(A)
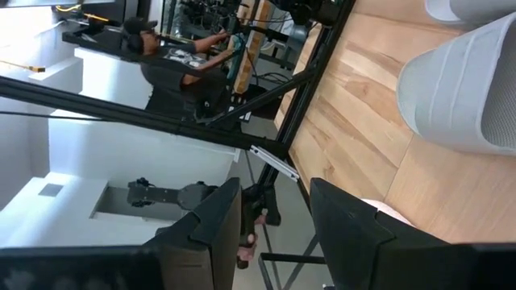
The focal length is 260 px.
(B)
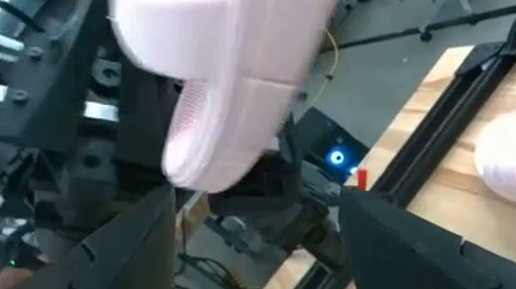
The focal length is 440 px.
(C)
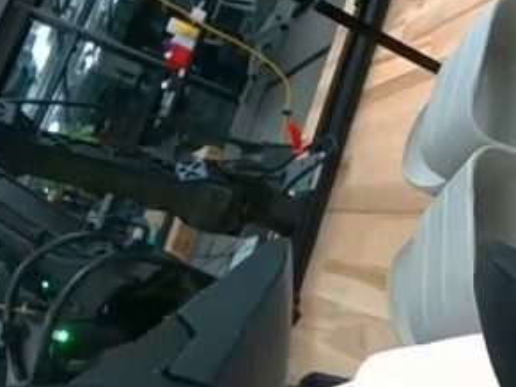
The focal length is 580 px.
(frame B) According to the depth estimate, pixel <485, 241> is 1.6 feet from the camera.
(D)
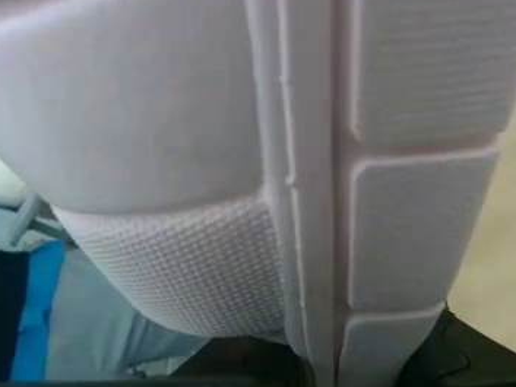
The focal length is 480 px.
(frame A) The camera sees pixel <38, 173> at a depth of 12.8 feet.
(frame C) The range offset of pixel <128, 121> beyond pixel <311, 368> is 11.8 feet.
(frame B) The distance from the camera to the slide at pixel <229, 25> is 0.3 feet.
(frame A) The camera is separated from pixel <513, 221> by 0.7 feet.
